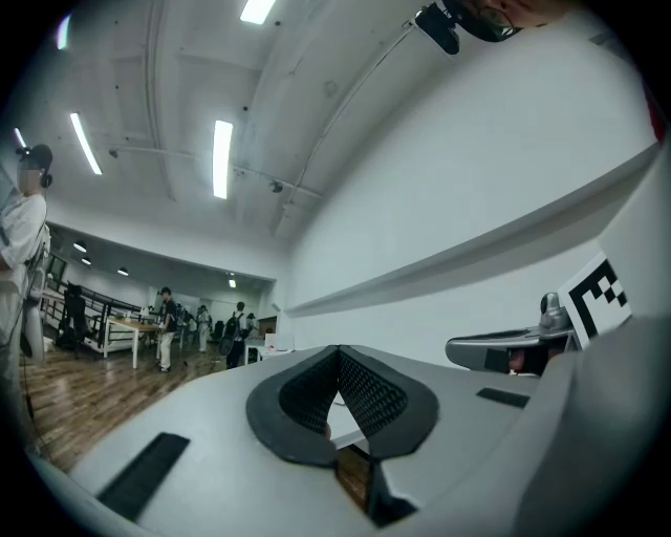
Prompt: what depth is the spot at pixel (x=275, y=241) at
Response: 10.9 feet

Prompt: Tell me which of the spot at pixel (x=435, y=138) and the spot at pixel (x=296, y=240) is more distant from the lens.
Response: The spot at pixel (x=296, y=240)

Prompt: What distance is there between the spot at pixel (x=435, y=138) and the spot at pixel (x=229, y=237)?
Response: 11.4 feet

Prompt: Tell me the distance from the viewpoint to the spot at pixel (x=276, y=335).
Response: 8.0 feet

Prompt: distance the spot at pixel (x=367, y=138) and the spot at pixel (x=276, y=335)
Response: 10.2 feet

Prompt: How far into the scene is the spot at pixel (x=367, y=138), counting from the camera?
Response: 5.0 feet

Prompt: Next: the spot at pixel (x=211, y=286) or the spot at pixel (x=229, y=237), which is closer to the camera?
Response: The spot at pixel (x=229, y=237)

